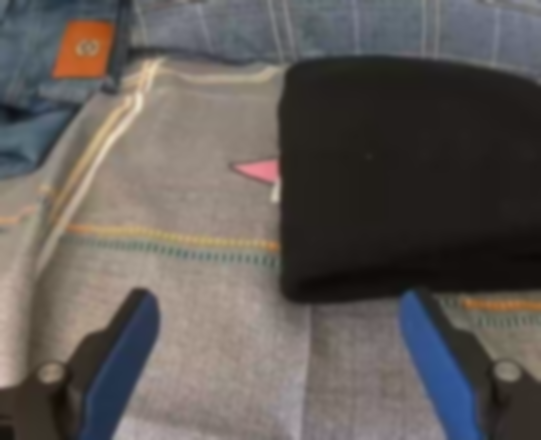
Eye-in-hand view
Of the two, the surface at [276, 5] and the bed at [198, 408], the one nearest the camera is the bed at [198, 408].
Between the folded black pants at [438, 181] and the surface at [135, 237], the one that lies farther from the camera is the surface at [135, 237].
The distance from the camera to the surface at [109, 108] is two hundred ninety-two millimetres.
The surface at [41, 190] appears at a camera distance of one hundred ninety-five millimetres.
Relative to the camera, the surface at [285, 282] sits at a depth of one hundred fifty-six millimetres.
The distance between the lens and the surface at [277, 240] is one hundred ninety-five millimetres.
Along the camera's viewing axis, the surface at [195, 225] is two hundred seven millimetres out.
